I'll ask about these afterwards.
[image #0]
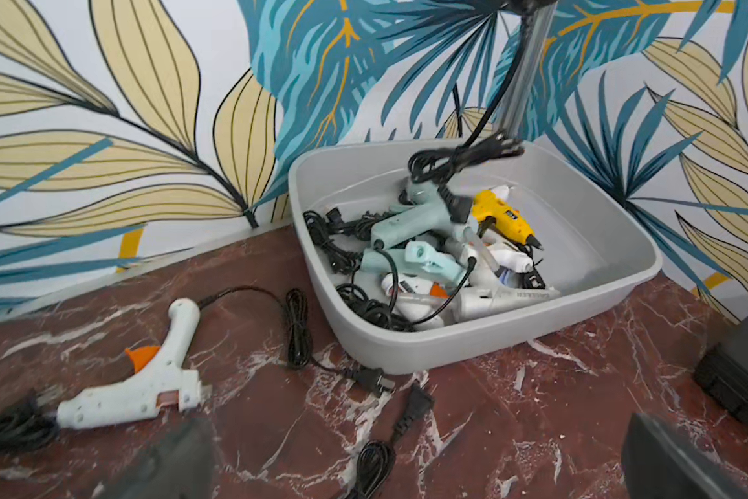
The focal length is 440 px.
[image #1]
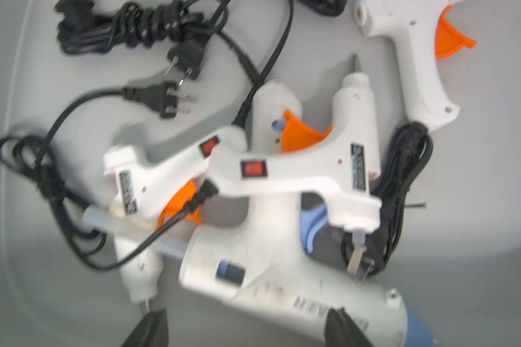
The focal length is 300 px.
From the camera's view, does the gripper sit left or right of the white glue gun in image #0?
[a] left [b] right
b

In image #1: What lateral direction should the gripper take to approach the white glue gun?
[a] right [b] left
a

